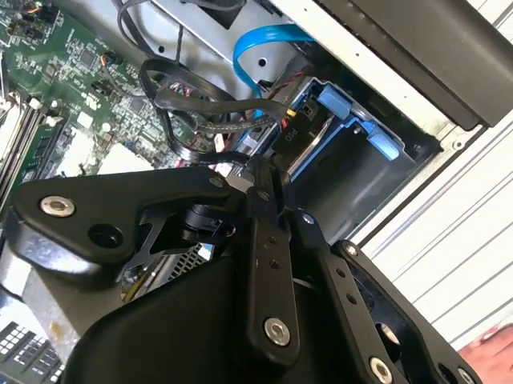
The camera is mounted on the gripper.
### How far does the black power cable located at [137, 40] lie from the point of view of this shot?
About 28.8 cm.

